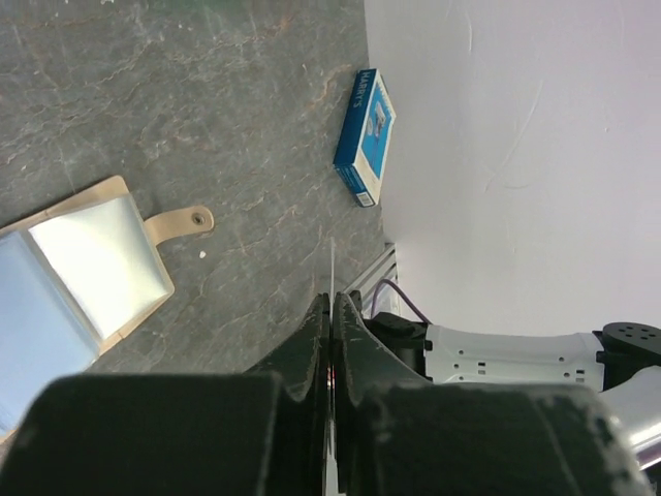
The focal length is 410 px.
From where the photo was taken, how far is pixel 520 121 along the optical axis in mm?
673

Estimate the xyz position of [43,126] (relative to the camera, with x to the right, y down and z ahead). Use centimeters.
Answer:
(-17.9, -7.5, 24.5)

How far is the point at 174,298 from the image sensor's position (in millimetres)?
339

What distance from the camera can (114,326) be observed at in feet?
0.928

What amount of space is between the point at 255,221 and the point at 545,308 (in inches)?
24.09

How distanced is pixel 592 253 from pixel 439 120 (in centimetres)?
35.5

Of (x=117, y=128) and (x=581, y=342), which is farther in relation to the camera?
(x=581, y=342)

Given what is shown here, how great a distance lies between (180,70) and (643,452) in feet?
1.597

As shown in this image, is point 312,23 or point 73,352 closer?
point 73,352

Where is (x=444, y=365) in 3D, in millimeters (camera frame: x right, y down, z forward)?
(125, 135, 469)

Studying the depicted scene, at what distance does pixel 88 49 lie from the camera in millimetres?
267

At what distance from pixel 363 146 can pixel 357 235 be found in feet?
0.492

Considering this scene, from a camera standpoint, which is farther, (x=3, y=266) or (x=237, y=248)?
(x=237, y=248)

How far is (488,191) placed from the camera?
0.731m

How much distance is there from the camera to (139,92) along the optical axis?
303mm

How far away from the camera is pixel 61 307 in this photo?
0.250 m

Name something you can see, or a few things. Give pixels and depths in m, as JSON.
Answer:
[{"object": "wall", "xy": [454, 134], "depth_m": 0.718}, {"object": "open tan card holder", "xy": [83, 258], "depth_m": 0.260}]

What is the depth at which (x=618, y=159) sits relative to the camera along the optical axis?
636 millimetres
